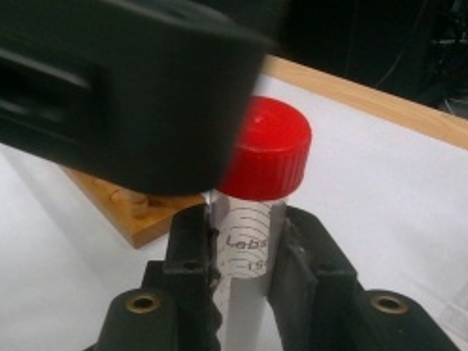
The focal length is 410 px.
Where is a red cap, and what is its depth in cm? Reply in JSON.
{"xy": [265, 150], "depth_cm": 6.3}
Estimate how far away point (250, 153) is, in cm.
6.3
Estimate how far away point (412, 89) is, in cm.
147.5
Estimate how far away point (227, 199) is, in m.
0.07
